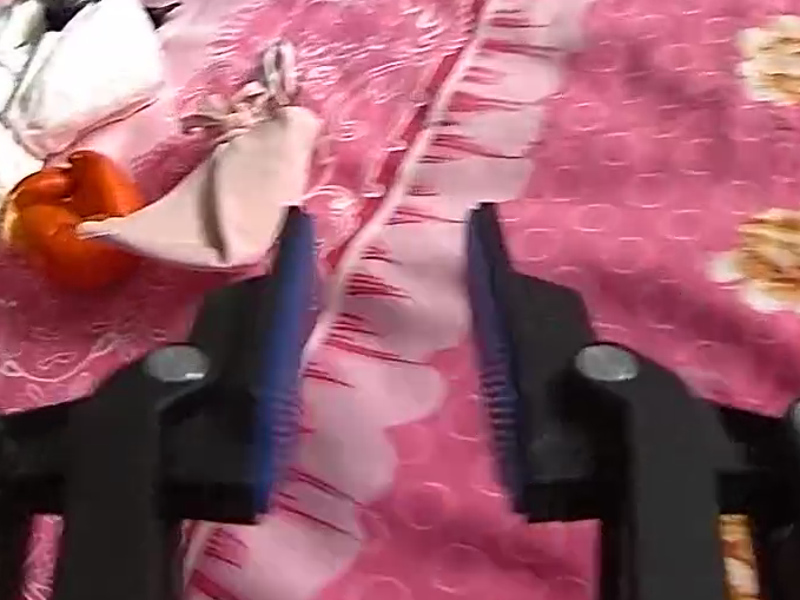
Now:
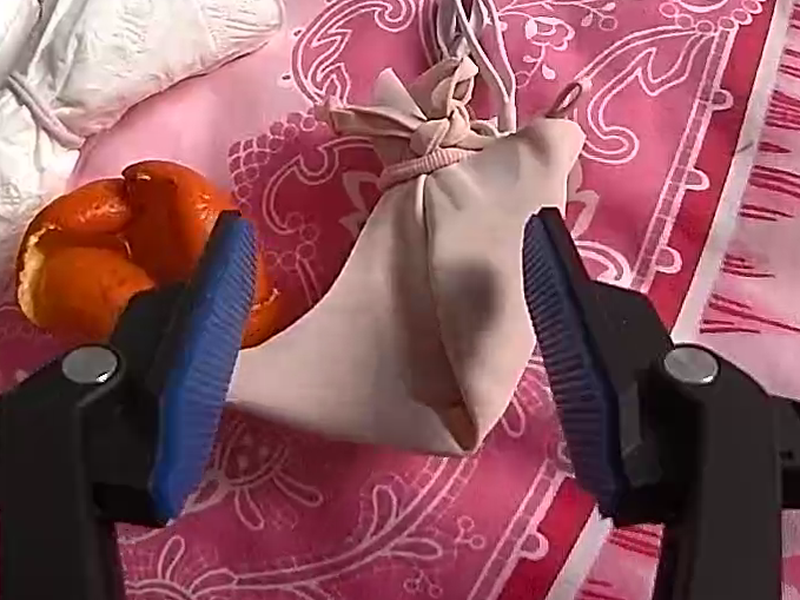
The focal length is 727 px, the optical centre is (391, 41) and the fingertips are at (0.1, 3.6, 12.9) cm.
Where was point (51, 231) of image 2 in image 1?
[22, 192]
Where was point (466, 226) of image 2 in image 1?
[238, 162]
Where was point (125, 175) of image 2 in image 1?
[68, 160]
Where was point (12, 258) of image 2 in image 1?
out of view
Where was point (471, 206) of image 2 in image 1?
[242, 153]
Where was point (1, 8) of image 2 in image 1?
out of view
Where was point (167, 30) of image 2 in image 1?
[94, 82]
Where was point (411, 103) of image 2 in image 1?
[222, 107]
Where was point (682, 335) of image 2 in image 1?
[374, 227]
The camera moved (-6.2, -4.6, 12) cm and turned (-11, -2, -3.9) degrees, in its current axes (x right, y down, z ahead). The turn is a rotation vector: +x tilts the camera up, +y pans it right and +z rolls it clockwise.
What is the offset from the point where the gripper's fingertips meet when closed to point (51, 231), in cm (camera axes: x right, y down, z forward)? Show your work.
Same point in image 1: (22, 192)
Lens distortion: large, but it has little effect on this depth
Without the rotation = (22, 192) rotated by (11, 2, 3.9) degrees = (55, 26)
Disparity in y = 26 − 231 = -205 px
Pixels from centre = 26 − 41 = -15 px
Depth = (focal length × move down − pixels from centre × move ahead) ÷ disparity = (727 × (-4.6) − (-15) × 12) ÷ (-205) = (-3344.2 − (-180)) ÷ (-205) = -3164.2 ÷ (-205) = 15.4 cm
Right of the camera ≈ -8.1 cm
Down from the camera ≈ 4.5 cm
Offset = (right, down, depth) − fingertips = (-8.1, 4.5, 15.4) − (0.1, 3.6, 12.9) = (-8.2, 0.9, 2.5) cm
Between the fingers? no
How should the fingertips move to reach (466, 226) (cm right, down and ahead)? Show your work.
Same point in image 1: (238, 162)
Lens distortion: small
Without the rotation = (238, 162) rotated by (11, 2, 3.9) degrees = (263, 11)
Disparity in y = 11 − 226 = -215 px
Pixels from centre = 11 − 41 = -30 px
Depth = (focal length × move down − pixels from centre × move ahead) ÷ disparity = (727 × (-4.6) − (-30) × 12) ÷ (-215) = (-3344.2 − (-360)) ÷ (-215) = -2984.2 ÷ (-215) = 13.9 cm
Right of the camera = (x − centre x) × depth ÷ focal length = (466 − 391) × 13.9 ÷ 727 = 1.4 cm
Down from the camera = (y − centre y) × depth ÷ focal length = (226 − 41) × 13.9 ÷ 727 = 3.5 cm
Offset = (right, down, depth) − fingertips = (1.4, 3.5, 13.9) − (0.1, 3.6, 12.9) = (1.3, -0.1, 1.0) cm
Between the fingers? maybe
